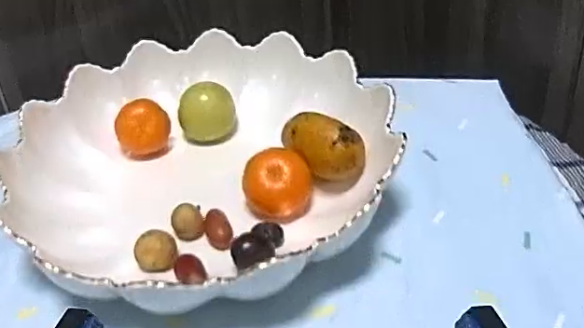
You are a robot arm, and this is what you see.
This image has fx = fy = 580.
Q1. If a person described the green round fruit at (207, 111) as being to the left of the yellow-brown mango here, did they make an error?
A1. No.

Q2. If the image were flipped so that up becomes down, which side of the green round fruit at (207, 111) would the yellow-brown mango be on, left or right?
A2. Right.

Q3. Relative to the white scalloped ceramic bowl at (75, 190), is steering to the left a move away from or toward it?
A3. Toward.

